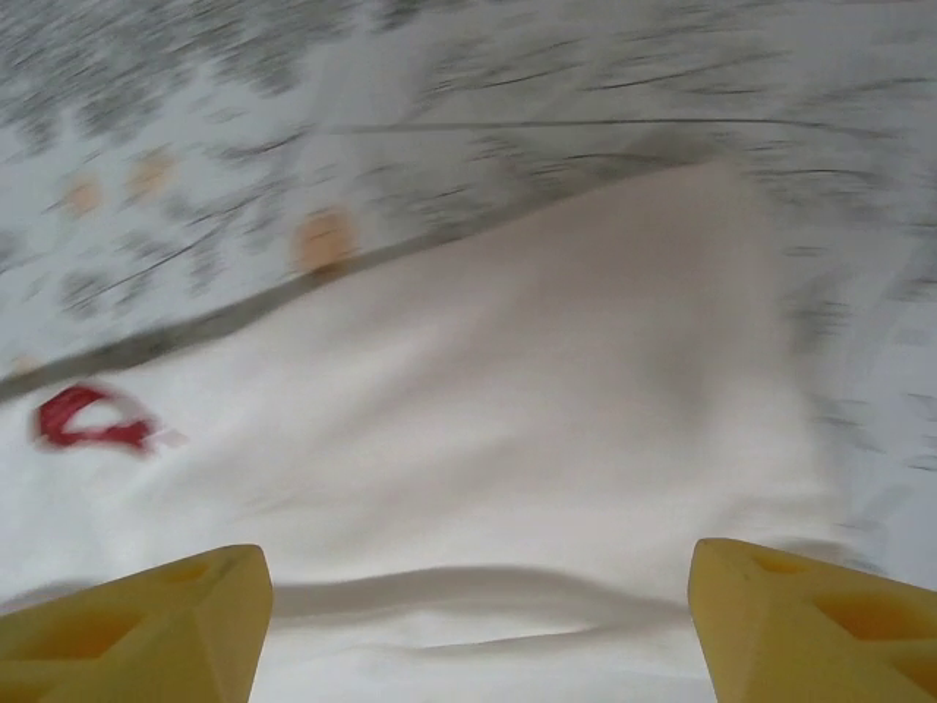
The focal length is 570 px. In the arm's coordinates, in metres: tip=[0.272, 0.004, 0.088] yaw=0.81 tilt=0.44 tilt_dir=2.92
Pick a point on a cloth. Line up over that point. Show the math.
Cloth: at (476, 476)
Spot straight below the gripper: (537, 454)
Offset right in the image ≈ -0.019 m
Offset up in the image ≈ -0.007 m
Image right, in the arm's axes = (cos(yaw), sin(yaw)) = (cos(0.81), sin(0.81)) = (0.689, 0.724)
Image up, in the arm's axes = (-sin(yaw), cos(yaw)) = (-0.724, 0.689)
Move = offset right × image right + offset up × image up = -0.019 × (0.689, 0.724) + (-0.007) × (-0.724, 0.689) = (-0.008, -0.019) m
Goal = tip + move = (0.272, 0.004) + (-0.008, -0.019) = (0.264, -0.015) m
Distance to move = √((-0.008)² + (-0.019)²) = 0.021 m
Lined up already (within 0.02 m)? 0.021 ≥ 0.02, so no
